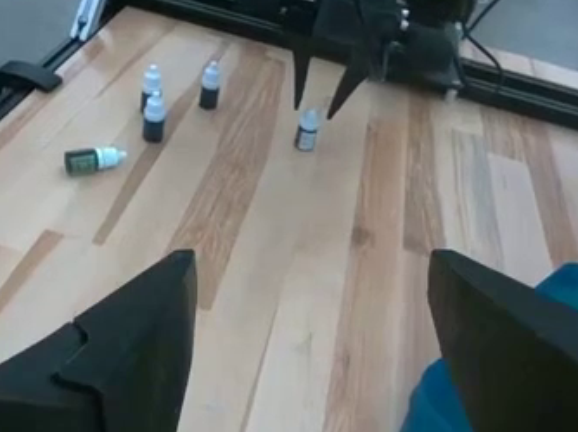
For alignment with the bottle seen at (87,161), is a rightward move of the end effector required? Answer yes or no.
No.
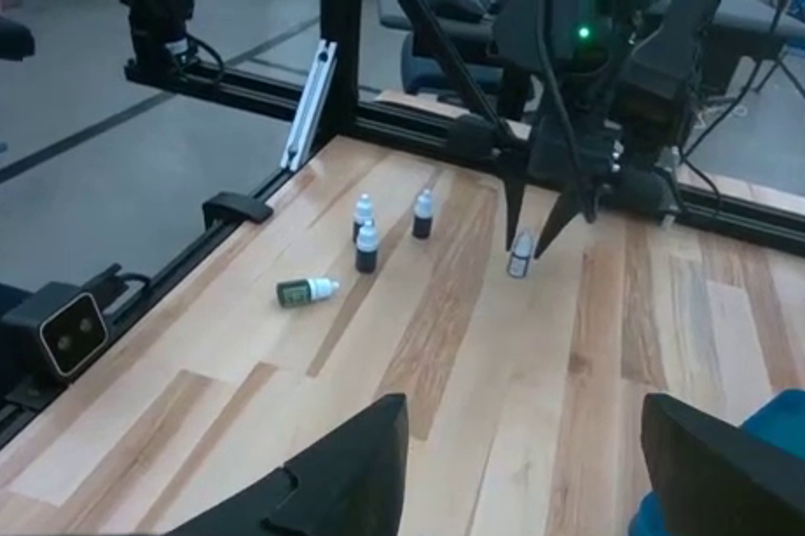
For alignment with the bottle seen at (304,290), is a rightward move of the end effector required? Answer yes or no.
No.
